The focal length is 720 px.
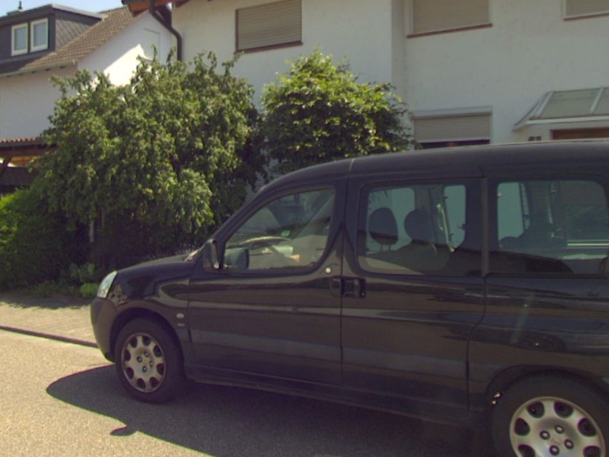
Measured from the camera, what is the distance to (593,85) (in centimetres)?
1194

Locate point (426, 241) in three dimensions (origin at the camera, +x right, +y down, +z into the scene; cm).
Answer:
(65, 6, 418)

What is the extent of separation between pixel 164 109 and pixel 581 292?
7.30 meters

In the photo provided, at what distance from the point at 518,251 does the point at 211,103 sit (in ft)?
23.7

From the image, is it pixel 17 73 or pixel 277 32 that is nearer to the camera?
pixel 277 32

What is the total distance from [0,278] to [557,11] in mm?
9427

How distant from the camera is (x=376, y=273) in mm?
4341

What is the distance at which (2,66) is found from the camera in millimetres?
25543

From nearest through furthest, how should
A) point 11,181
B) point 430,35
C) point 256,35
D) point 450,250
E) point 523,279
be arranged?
point 523,279, point 450,250, point 430,35, point 256,35, point 11,181

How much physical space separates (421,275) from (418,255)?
116 mm

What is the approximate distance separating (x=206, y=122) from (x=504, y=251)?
702cm

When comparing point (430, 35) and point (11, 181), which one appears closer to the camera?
point (430, 35)

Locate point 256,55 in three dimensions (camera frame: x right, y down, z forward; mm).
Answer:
(-921, -3260, 13915)

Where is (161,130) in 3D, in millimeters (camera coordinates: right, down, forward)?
(-1927, -1294, 9604)

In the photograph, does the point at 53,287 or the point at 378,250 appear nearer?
the point at 378,250

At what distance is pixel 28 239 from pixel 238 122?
3.53m

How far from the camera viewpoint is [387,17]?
12.7m

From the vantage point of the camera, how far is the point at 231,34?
14172mm

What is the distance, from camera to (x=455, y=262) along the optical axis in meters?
4.10

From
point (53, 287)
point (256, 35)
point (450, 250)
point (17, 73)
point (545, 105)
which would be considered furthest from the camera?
point (17, 73)

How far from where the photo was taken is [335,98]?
10.1 m

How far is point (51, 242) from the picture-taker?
33.2 ft

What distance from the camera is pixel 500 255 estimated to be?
156 inches
